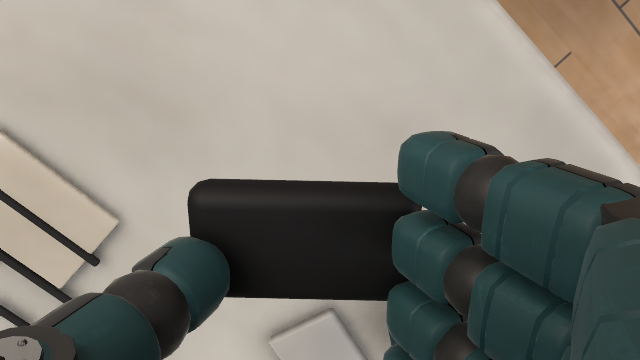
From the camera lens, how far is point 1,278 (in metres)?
0.41

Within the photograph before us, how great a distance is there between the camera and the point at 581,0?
1.02m

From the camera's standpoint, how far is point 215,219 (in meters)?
0.17

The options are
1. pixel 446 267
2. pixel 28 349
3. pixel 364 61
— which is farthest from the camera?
pixel 364 61

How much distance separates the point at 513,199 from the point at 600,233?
0.084ft

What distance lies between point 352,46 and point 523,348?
10.64 inches

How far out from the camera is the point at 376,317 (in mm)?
427

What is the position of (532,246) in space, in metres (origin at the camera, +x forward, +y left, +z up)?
(0.106, -0.048, -0.015)

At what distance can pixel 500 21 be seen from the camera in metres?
0.34

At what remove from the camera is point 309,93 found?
0.35 metres

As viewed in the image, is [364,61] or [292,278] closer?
[292,278]

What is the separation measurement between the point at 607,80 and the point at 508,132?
2.968 ft

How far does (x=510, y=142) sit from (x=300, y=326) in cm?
23.8

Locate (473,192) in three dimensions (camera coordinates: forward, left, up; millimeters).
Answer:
(123, -41, -3)

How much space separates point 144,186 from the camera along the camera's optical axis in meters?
0.38

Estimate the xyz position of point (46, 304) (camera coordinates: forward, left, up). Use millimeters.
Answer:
(423, 248, -113)

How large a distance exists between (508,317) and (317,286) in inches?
3.24

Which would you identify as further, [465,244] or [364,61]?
[364,61]

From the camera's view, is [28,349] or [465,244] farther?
[465,244]

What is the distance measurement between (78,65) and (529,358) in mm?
355

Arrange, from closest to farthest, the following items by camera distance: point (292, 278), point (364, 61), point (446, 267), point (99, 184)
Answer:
point (446, 267) < point (292, 278) < point (364, 61) < point (99, 184)

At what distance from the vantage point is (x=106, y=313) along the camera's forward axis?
123 millimetres

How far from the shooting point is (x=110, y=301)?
0.417ft
